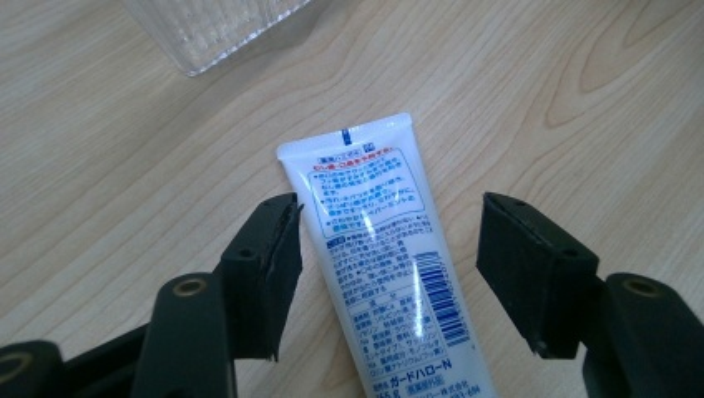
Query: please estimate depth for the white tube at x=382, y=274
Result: 4.9 inches.
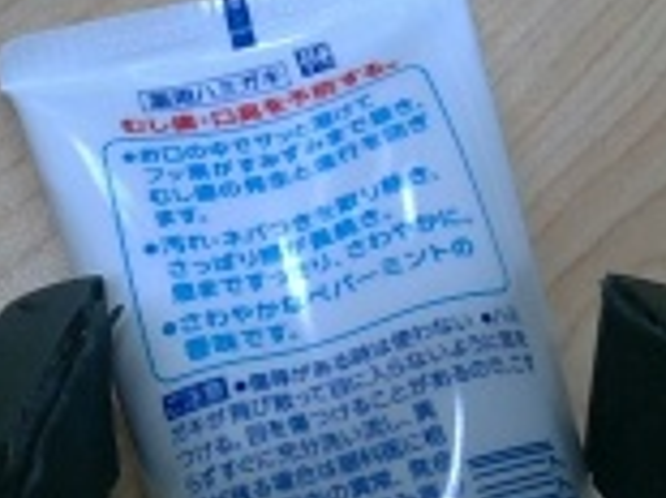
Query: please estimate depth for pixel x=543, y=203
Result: 5.1 inches.
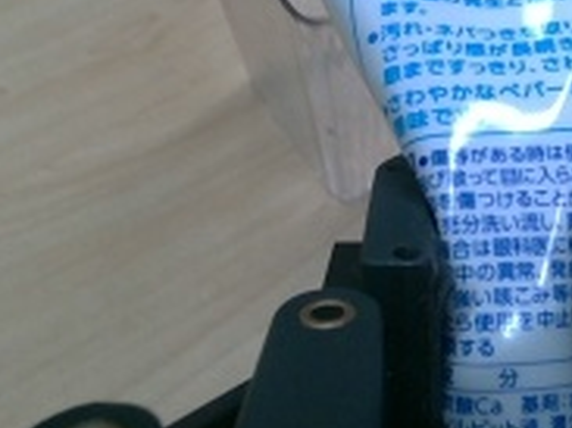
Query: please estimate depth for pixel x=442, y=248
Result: 3.4 inches.
